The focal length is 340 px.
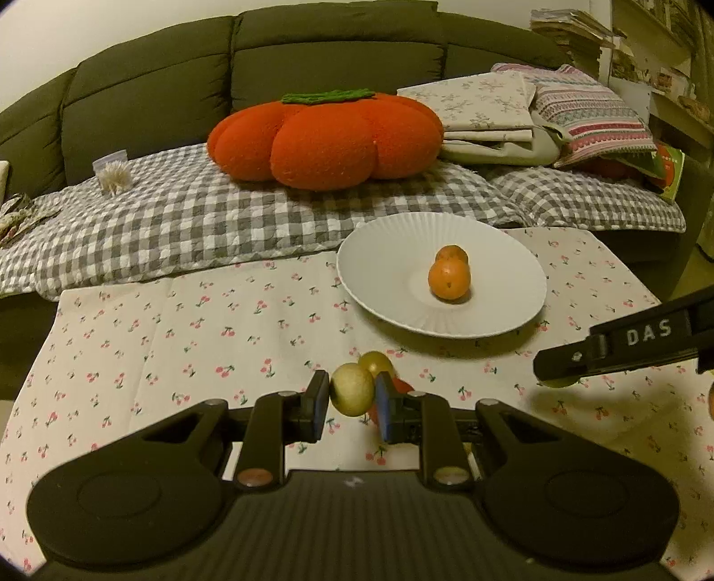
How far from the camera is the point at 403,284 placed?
13.56 inches

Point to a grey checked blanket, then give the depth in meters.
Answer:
[177, 222], 0.376 meters

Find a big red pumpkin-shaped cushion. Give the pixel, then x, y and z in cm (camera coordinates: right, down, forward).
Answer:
(326, 138), at (-3.6, -17.7, 36.1)

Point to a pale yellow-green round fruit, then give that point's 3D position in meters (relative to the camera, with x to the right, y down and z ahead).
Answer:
(352, 388), at (-0.002, 0.044, 0.145)

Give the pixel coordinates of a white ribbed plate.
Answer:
(378, 268)

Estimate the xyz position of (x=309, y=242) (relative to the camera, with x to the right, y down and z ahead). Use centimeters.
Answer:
(-5.6, -5.7, 39.1)

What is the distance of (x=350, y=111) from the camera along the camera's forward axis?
1.283ft

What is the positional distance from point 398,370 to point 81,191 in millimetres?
855

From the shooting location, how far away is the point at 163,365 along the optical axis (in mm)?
267

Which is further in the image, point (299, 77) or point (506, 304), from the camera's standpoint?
point (299, 77)

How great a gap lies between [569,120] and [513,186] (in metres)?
0.22

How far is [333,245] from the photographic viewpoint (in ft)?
1.29

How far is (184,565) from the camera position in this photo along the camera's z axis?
0.03 meters

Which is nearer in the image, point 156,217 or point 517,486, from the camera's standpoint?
point 517,486

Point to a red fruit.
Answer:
(402, 385)

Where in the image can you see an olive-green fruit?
[377,363]

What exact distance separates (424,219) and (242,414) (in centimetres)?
34.9

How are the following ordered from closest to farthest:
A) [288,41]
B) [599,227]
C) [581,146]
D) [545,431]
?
[545,431]
[599,227]
[581,146]
[288,41]

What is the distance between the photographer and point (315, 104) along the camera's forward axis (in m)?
0.41

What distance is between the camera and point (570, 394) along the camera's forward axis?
0.23 m

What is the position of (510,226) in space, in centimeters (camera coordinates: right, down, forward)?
(21.0, -8.8, 42.0)

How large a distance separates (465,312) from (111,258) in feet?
1.41

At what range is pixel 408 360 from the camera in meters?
0.27
